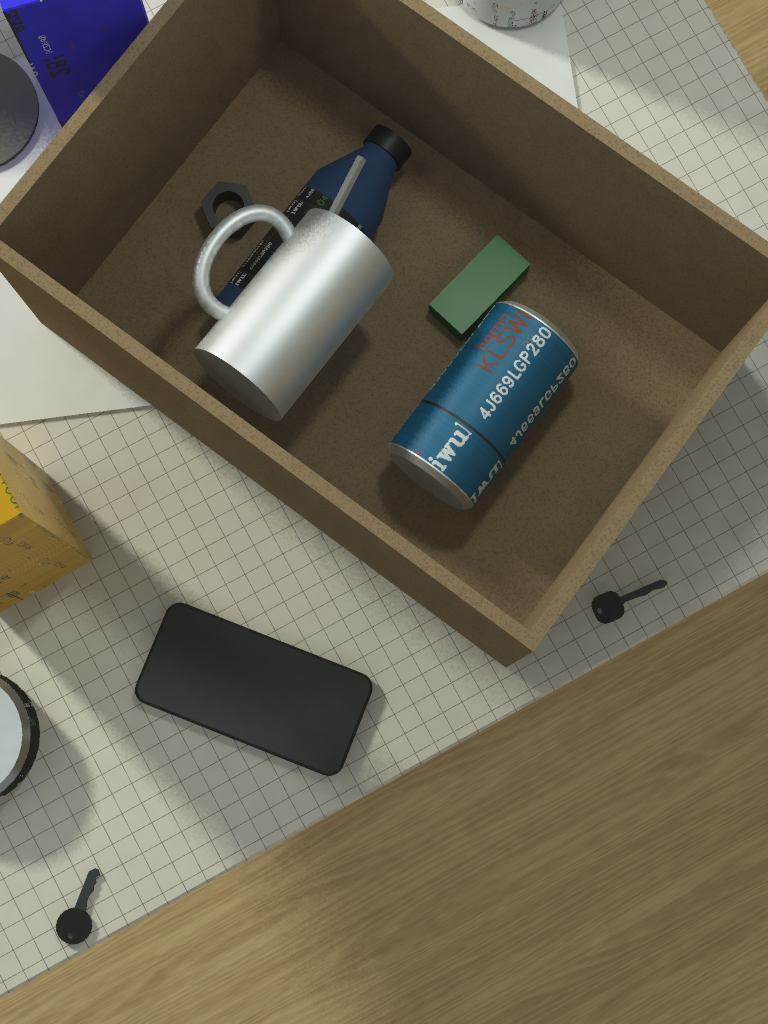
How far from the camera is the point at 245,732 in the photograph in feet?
3.084

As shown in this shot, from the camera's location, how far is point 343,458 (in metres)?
0.970

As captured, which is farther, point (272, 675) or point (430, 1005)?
point (430, 1005)

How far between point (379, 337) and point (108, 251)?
0.188 metres

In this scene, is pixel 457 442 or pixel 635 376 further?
pixel 635 376

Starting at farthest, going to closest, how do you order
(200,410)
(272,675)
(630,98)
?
(630,98)
(272,675)
(200,410)

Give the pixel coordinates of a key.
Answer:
(78, 914)

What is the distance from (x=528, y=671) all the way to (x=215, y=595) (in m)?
0.207

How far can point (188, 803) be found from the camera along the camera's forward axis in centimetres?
94.1

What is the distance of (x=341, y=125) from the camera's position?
100.5 centimetres

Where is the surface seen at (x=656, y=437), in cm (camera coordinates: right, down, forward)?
(17.8, -4.9, 97.3)

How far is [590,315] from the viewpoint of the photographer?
0.986m

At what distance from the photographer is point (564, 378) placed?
3.066 ft

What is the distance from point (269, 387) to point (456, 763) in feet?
2.540

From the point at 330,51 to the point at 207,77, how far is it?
0.087 metres

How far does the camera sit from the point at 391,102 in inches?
38.59

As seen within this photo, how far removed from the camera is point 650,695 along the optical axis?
1559 mm

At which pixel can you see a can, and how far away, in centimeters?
(484, 404), 90.9 centimeters

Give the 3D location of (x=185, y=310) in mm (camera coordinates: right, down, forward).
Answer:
(-131, -133, 985)
